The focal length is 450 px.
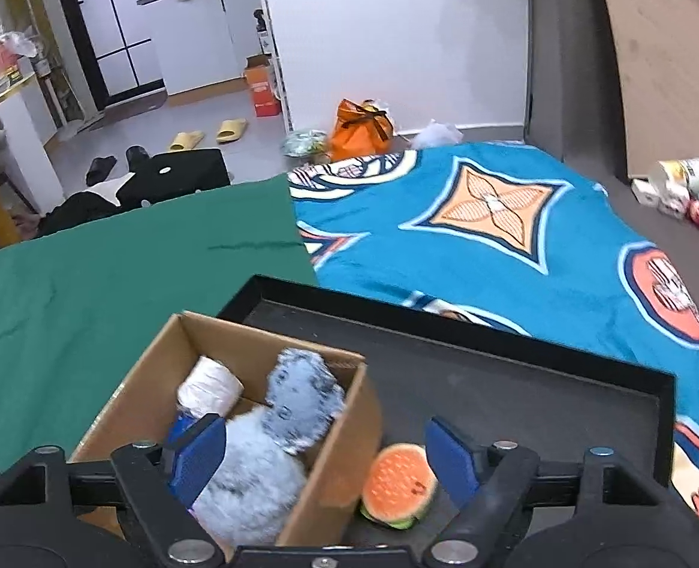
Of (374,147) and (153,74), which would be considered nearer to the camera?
(374,147)

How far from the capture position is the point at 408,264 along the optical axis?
0.495 m

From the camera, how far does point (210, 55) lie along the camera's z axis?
7.810ft

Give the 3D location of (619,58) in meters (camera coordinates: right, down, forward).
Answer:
(0.444, -0.375, 0.565)

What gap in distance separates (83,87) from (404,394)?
136.82 inches

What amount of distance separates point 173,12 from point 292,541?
281.4cm

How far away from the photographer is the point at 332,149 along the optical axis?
1.473 meters

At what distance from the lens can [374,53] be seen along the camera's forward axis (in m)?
1.406

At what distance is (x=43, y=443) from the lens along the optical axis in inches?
14.18

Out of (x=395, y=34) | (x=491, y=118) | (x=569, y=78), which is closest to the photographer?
(x=569, y=78)

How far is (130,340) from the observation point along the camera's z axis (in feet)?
1.518

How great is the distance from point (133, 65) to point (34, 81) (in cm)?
75.8

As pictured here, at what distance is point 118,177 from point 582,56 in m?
1.907

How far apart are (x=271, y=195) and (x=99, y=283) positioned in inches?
10.95

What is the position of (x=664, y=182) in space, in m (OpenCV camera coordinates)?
(0.503, -0.171, 0.571)

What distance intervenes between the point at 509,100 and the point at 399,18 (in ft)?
1.781

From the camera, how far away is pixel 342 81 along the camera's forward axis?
145.9 cm

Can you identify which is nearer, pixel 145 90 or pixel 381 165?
pixel 381 165

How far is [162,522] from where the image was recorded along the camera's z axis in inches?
2.31

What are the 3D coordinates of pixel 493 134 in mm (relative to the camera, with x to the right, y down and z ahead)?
(566, -591, 1630)

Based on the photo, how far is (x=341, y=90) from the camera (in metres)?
1.482

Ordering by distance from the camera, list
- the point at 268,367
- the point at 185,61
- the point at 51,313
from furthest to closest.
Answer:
the point at 185,61, the point at 51,313, the point at 268,367

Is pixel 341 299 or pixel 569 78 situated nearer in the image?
pixel 341 299
